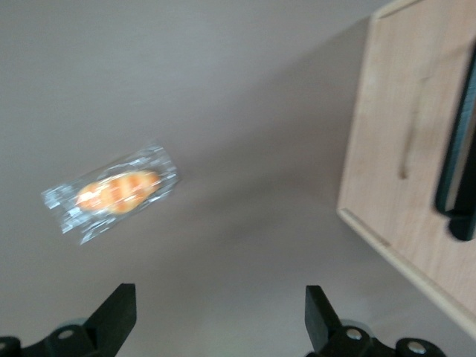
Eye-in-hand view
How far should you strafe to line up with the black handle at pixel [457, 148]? 20.0 cm right
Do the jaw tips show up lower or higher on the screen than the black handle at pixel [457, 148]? lower
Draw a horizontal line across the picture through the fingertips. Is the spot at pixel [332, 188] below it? no
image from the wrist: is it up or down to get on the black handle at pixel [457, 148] up
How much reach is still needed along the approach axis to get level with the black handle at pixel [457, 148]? 9.5 cm
